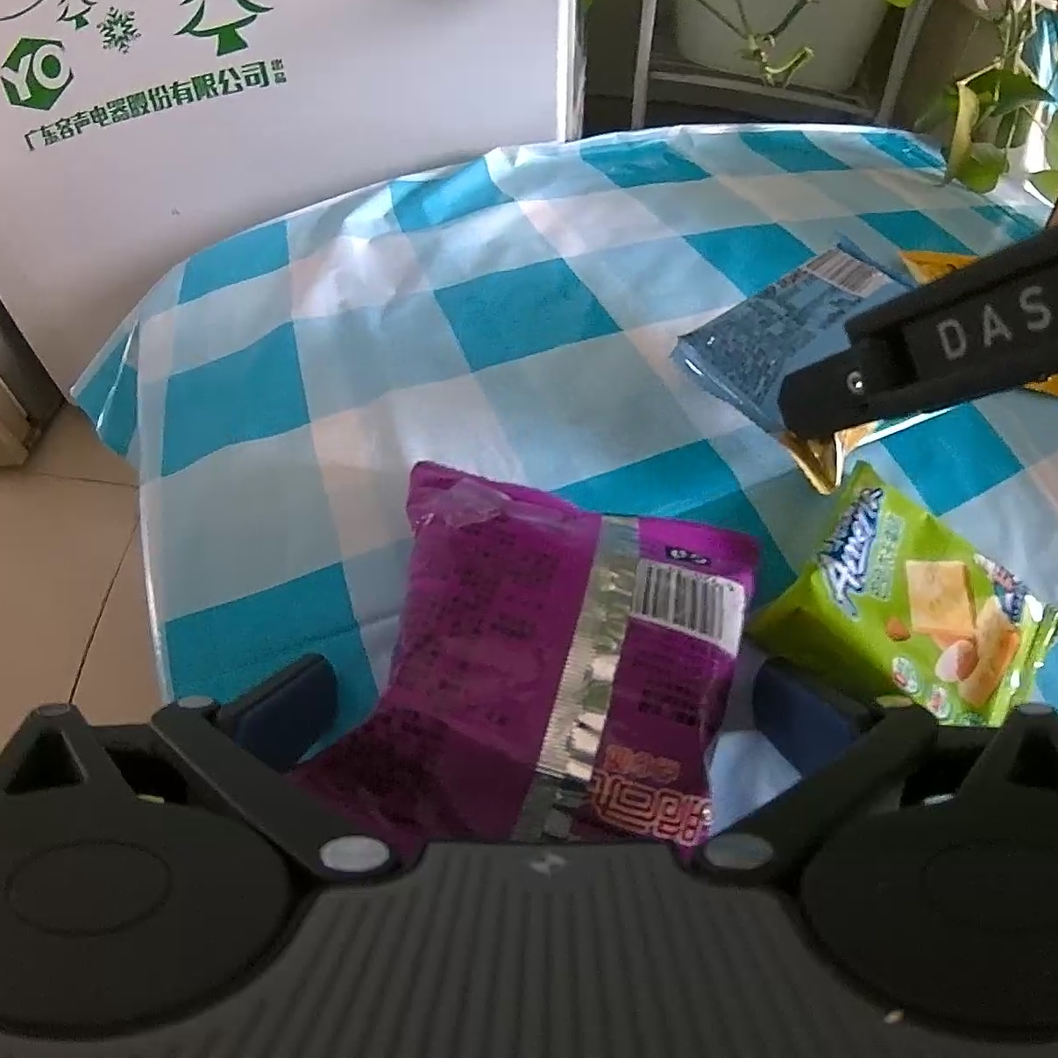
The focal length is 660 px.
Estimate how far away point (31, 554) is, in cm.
49.5
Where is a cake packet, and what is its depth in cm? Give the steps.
Pixel: (565, 652)
Edges: (394, 653), (719, 727)
Span in pixels = √((719 - 394)² + (727 - 653)²) = 333 px
Physical span ≈ 6.8 cm
Distance from the camera = focal length · physical span / span in pixels = 660 · 6.8 / 333 = 13.5 cm
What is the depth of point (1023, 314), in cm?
6.7
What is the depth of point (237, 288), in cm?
25.5
